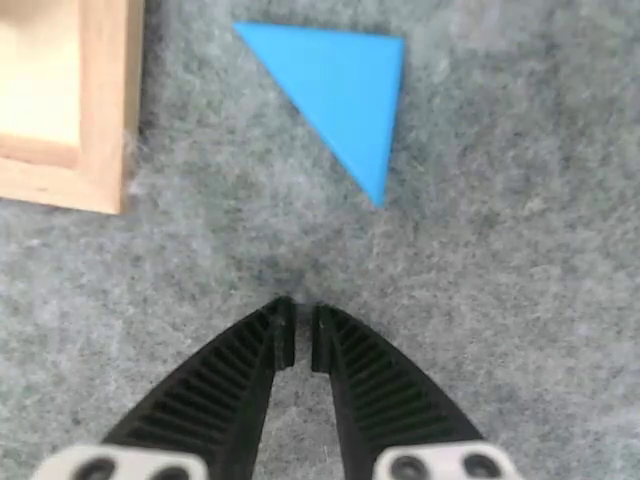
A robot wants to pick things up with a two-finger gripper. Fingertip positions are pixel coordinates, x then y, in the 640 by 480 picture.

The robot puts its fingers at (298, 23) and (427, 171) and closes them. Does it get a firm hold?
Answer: No

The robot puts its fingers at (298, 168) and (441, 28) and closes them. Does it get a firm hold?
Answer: Yes

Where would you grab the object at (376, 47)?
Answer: [[270, 153], [442, 5]]

